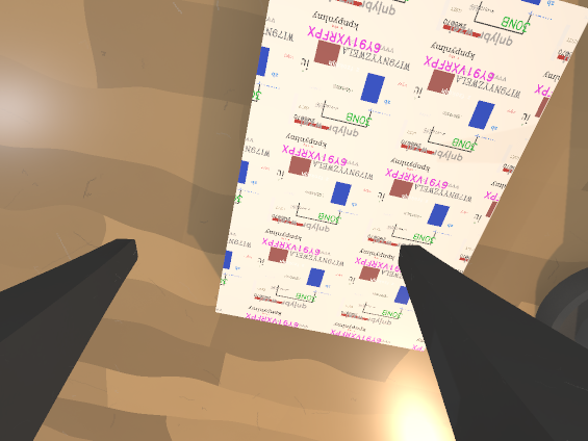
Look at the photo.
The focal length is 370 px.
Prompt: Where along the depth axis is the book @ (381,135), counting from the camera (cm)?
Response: About 19 cm.

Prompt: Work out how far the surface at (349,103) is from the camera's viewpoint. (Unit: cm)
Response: About 18 cm.

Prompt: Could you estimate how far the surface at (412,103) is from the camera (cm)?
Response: About 18 cm.

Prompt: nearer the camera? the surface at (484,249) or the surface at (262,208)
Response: The surface at (262,208).

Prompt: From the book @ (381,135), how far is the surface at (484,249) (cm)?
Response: About 12 cm.

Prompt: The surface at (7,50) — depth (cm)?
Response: About 20 cm.

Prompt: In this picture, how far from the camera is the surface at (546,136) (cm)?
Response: About 21 cm.

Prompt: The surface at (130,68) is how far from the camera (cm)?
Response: About 20 cm.

